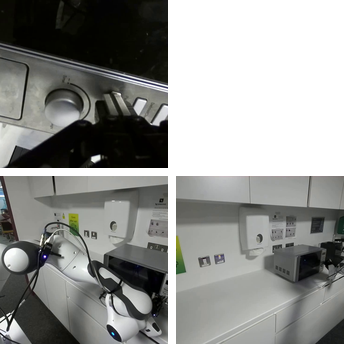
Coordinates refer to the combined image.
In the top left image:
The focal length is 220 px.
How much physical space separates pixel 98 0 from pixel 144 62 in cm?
5.6

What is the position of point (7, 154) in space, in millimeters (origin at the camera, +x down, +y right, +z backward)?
(160, -173, -492)

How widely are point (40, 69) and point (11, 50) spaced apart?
0.025 m

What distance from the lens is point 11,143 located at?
0.509 meters

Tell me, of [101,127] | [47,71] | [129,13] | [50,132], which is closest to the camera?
[101,127]

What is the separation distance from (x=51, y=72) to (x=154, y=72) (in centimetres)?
7.9

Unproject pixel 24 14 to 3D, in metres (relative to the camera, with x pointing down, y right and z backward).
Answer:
(-0.048, -0.041, -0.150)

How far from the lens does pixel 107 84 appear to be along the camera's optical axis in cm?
17.4

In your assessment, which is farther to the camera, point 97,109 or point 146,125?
point 97,109

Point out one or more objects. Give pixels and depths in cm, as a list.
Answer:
- control strip (40, 76): 17.4 cm
- round knob (63, 107): 17.7 cm

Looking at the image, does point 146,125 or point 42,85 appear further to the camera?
point 42,85

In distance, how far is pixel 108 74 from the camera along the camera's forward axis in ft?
0.558

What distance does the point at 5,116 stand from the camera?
20.0cm

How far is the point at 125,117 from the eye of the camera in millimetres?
132

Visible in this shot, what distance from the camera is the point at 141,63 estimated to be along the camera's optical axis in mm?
164

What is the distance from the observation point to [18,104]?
0.626ft

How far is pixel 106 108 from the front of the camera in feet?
0.486

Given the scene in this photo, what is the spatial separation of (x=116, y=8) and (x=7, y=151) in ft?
1.435
